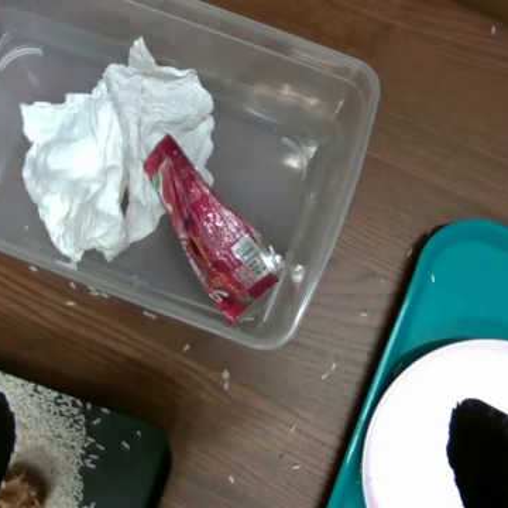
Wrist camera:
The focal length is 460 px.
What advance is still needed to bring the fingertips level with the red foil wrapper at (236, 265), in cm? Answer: 23.4 centimeters forward.
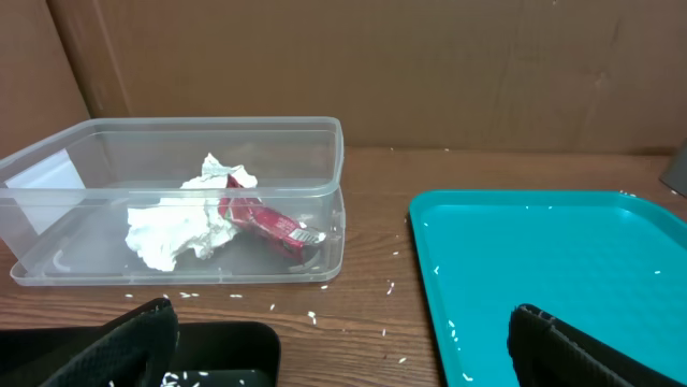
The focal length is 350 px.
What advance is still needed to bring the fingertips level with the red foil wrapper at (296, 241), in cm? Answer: 18.9 centimeters forward.
